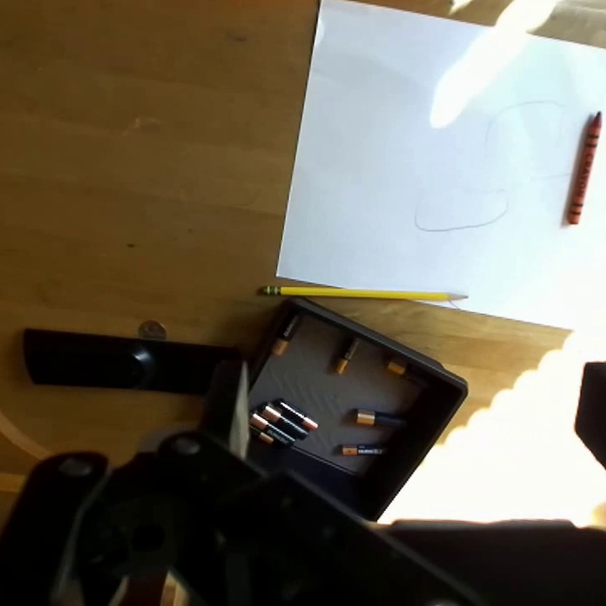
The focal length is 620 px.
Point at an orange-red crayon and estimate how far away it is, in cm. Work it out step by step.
Position in the image: (595, 123)
Edges: (571, 224), (597, 112)
Size in pixels = √((597 - 571)² + (224 - 112)²) = 115 px
Real size ≈ 8.6 cm
Distance = focal length × real size / size in pixels = 620 × 8.6 / 115 = 46.4 cm
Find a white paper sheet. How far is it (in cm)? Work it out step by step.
Position in the image: (449, 108)
Edges: (464, 309), (513, 35)
Size in pixels = √((513 - 464)² + (309 - 35)²) = 278 px
Real size ≈ 21.5 cm
Distance = focal length × real size / size in pixels = 620 × 21.5 / 278 = 47.9 cm
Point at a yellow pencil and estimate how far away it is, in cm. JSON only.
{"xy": [289, 291], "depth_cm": 53.1}
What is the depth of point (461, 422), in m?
0.573
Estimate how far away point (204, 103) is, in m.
0.477
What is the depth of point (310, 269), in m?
0.523
